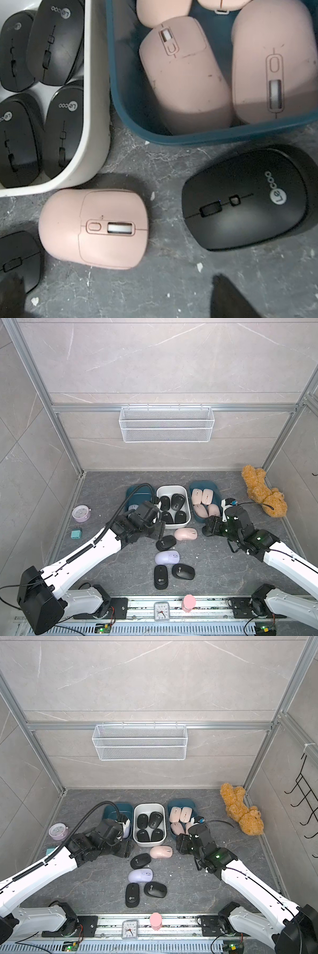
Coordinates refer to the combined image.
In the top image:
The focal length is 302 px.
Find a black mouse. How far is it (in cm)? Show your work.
Location: (254, 199)
Edges: (184, 220), (309, 178)
Span in pixels = √((309 - 184)² + (220 - 178)²) = 132 px
Physical span ≈ 8.9 cm
Depth = focal length × physical span / span in pixels = 302 × 8.9 / 132 = 20.4 cm
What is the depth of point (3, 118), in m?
0.314
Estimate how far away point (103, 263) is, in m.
0.238
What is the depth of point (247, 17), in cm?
24.0
